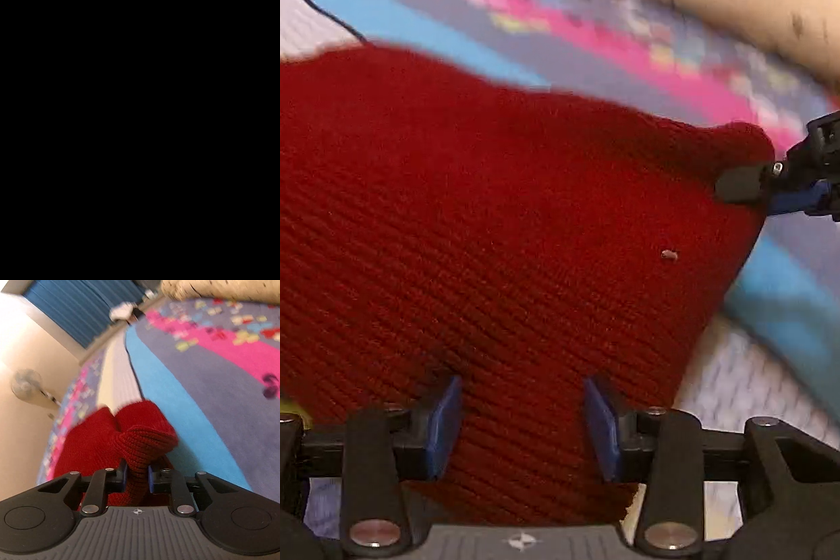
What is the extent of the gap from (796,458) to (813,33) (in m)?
0.768

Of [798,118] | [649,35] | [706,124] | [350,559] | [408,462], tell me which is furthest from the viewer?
[649,35]

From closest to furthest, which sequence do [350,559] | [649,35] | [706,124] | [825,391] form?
[350,559] → [825,391] → [706,124] → [649,35]

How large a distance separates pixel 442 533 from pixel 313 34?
0.589m

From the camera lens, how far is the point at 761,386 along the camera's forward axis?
0.904ft

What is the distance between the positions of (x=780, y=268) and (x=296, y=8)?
0.654 meters

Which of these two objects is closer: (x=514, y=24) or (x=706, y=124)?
(x=706, y=124)

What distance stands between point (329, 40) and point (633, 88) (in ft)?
1.105

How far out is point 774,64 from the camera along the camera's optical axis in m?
0.685

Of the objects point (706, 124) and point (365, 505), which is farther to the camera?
point (706, 124)

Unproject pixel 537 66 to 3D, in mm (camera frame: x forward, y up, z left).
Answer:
(485, 219, 21)

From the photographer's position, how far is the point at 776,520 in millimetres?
64

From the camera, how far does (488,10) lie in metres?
0.599

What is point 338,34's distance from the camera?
0.482 meters

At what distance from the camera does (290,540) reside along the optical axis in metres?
0.053

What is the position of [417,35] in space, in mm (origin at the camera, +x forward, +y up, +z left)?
(503, 277, 157)

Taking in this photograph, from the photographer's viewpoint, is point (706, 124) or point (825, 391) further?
point (706, 124)

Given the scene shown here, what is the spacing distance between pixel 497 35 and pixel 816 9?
1.622ft

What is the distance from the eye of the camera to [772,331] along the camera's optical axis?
0.995ft

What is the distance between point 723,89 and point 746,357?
38.8 centimetres

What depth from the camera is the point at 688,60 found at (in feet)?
1.962

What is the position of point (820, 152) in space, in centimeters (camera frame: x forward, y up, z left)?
(19.6, 5.5, -11.6)

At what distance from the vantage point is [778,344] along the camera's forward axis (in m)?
0.298
